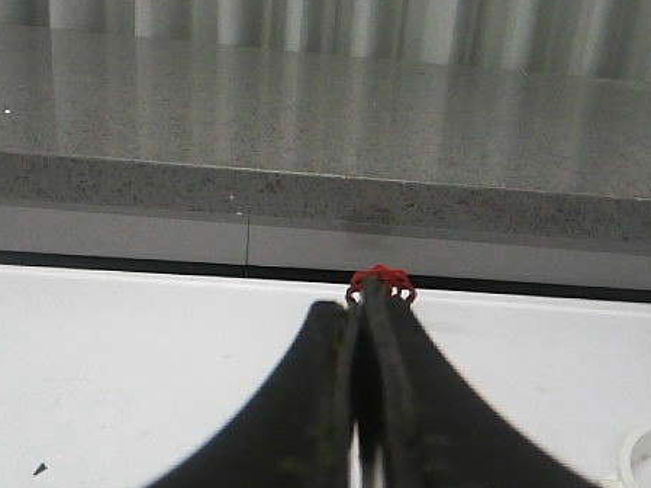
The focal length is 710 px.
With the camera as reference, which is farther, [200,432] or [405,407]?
[200,432]

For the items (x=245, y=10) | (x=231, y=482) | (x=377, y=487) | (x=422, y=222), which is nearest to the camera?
(x=231, y=482)

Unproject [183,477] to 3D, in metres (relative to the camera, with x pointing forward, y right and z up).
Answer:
(0.071, -0.013, -0.022)

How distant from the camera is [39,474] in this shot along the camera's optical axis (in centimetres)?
38.7

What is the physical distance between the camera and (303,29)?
1.079 meters

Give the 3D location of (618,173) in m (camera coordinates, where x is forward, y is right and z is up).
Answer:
(0.617, 0.259, 0.062)

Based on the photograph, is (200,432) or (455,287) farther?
(455,287)

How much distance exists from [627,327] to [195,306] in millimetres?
338

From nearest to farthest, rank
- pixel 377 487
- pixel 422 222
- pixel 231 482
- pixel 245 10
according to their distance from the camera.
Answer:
pixel 231 482 → pixel 377 487 → pixel 422 222 → pixel 245 10

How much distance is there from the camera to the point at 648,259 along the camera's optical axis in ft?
1.946

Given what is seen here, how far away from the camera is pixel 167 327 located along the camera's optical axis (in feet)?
1.712

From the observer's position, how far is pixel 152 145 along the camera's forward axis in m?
0.598

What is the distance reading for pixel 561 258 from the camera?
594 mm

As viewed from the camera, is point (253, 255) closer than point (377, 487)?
No

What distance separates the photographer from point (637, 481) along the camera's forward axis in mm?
408

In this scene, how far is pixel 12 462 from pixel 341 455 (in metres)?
0.367

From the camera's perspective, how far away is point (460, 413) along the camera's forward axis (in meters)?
0.084

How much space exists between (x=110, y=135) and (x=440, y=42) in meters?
0.640

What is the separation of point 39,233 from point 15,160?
6.7cm

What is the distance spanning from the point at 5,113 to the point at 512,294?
1.573 feet

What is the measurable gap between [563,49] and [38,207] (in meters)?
0.859

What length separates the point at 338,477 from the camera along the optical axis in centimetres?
7.3

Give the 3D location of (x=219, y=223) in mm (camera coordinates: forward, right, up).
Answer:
(586, -86, 17)
